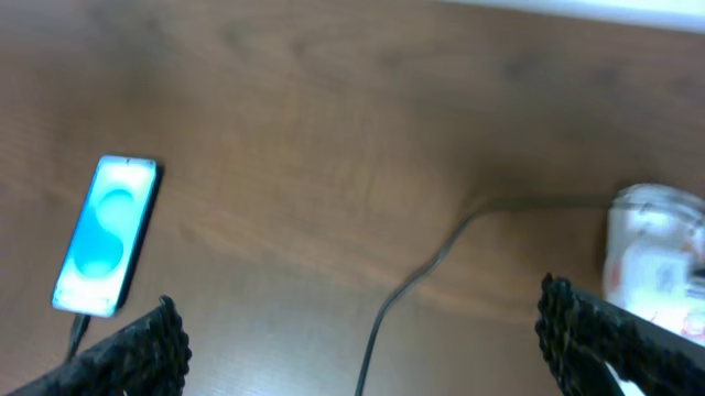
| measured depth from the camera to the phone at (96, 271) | 35 cm |
